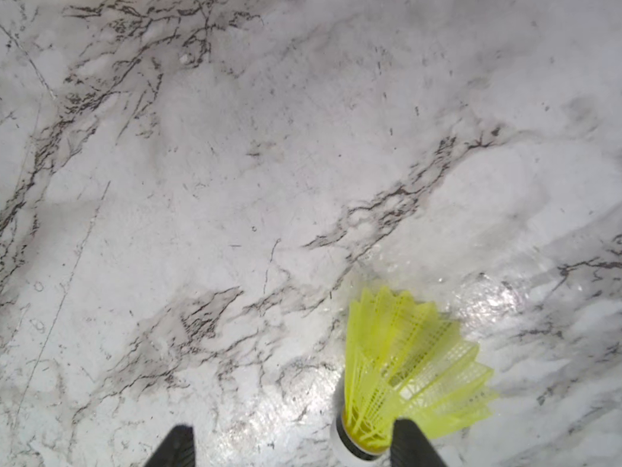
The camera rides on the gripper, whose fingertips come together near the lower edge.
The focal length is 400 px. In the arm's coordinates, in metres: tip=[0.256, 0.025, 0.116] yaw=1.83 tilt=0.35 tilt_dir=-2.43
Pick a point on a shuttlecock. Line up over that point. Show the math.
Shuttlecock: pixel (413, 372)
Where the gripper would land: (326, 300)
Error right in the picture ≈ 0.043 m
Error up in the picture ≈ -0.030 m
Picture right, in the arm's axes = (cos(yaw), sin(yaw)) = (cos(1.83), sin(1.83)) = (-0.256, 0.967)
Picture up, in the arm's axes = (-sin(yaw), cos(yaw)) = (-0.967, -0.256)
Move = error right * picture right + error up * picture up = 0.043 * (-0.256, 0.967) + (-0.030) * (-0.967, -0.256) = (0.018, 0.049) m
Target = tip + move = (0.256, 0.025) + (0.018, 0.049) = (0.274, 0.074) m
Distance to move = sqrt(0.018^2 + 0.049^2) = 0.052 m
Lined up already (within 0.02 m)? 0.052 >= 0.02, so no
